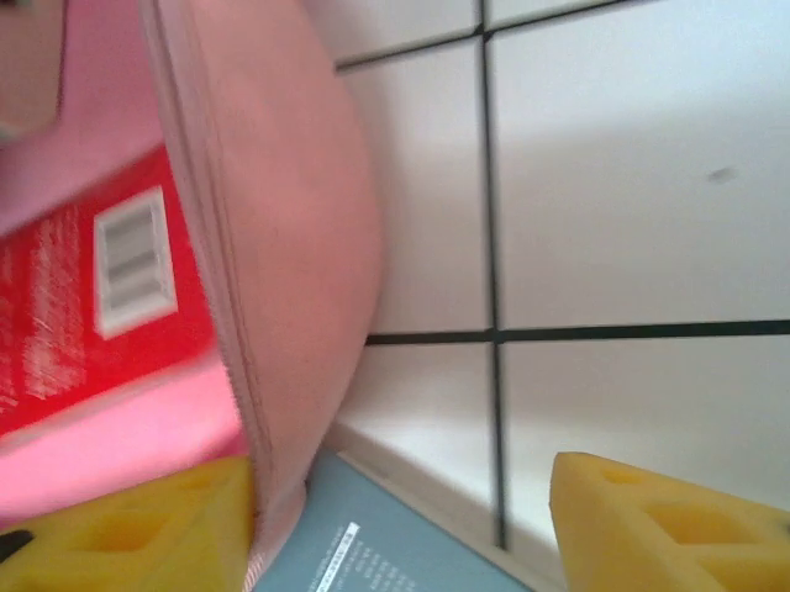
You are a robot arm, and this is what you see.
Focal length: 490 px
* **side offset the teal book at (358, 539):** 13 mm left
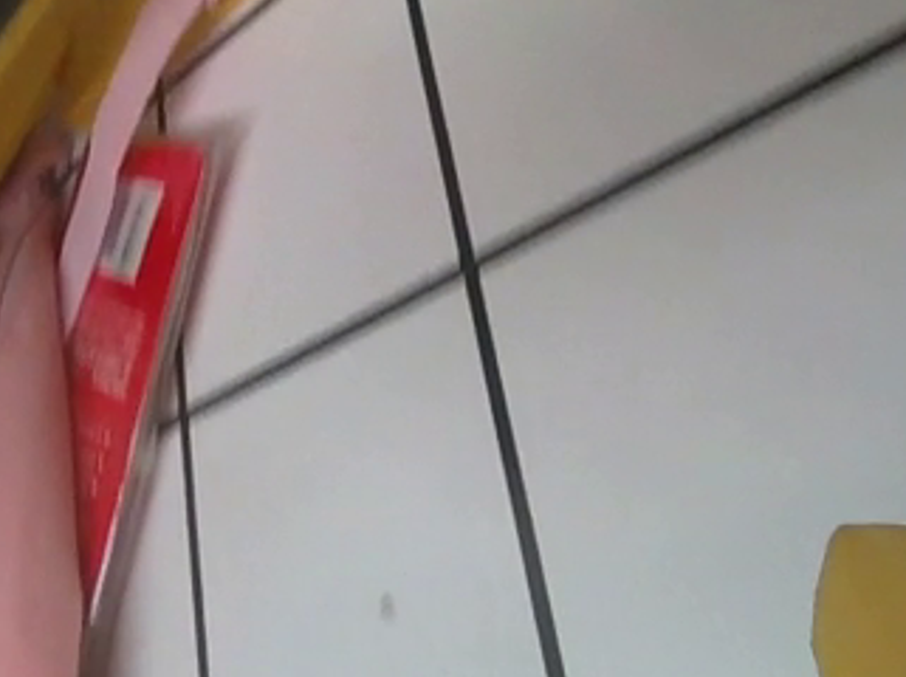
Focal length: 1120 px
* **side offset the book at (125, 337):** 53 mm left
